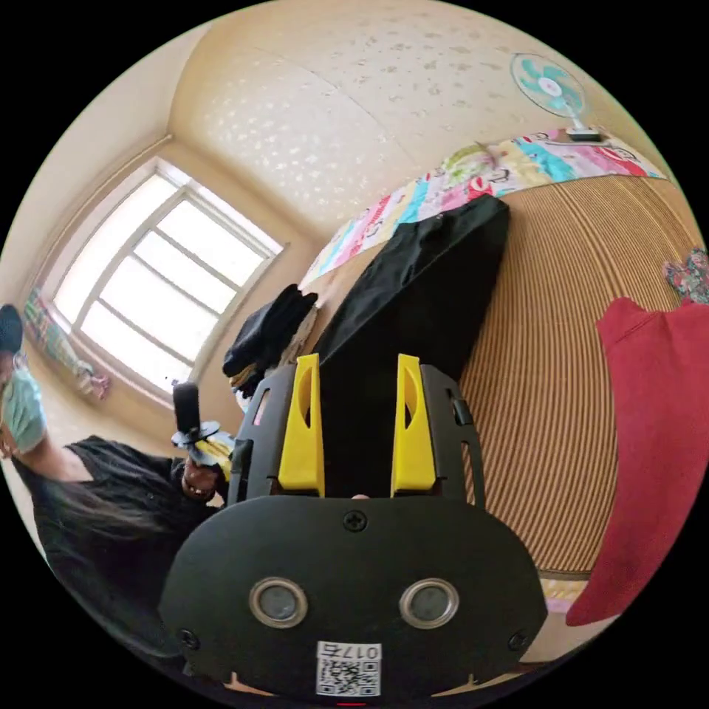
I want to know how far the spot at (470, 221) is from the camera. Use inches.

16.3 inches

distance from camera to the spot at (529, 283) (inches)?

10.1 inches

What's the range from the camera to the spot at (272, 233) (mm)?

1770 millimeters

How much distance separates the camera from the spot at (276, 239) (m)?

1.803 meters

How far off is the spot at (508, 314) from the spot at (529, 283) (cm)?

7.5 centimeters

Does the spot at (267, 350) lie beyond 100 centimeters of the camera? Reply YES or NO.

NO

